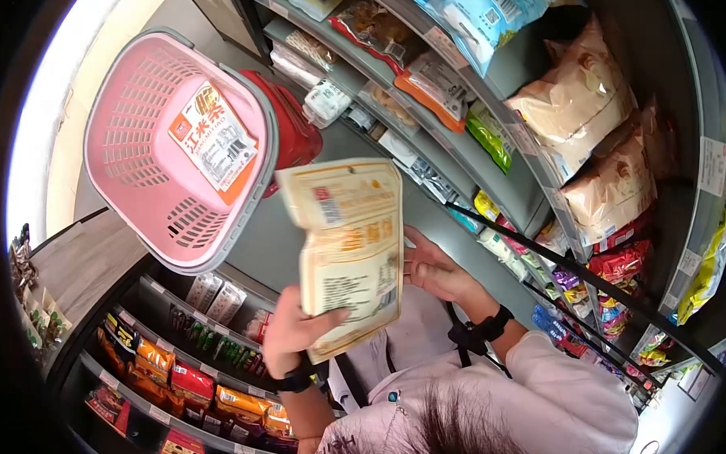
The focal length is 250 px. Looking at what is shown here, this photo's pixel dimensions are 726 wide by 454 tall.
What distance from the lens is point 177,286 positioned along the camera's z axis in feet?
2.853

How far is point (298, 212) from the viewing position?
0.217 m

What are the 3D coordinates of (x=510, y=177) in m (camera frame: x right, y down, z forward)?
(0.377, -0.125, 0.536)

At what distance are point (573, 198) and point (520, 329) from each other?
0.217 m

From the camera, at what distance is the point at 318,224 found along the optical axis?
0.730ft

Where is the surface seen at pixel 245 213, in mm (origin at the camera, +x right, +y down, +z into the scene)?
(-161, -18, 308)

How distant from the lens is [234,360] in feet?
2.450

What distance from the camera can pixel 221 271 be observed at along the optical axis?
36.42 inches

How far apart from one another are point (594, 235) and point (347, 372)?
531 millimetres

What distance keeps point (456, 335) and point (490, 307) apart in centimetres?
7.9

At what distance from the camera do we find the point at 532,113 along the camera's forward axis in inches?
8.19

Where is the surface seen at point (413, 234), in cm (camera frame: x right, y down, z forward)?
(6.8, 1.1, 33.1)

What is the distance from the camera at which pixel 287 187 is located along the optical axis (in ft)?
0.702

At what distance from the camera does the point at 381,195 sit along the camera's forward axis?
272 mm

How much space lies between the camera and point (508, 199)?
0.548m

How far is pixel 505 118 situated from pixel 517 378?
323 millimetres

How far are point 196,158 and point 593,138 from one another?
0.739m

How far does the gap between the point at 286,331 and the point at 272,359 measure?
48mm
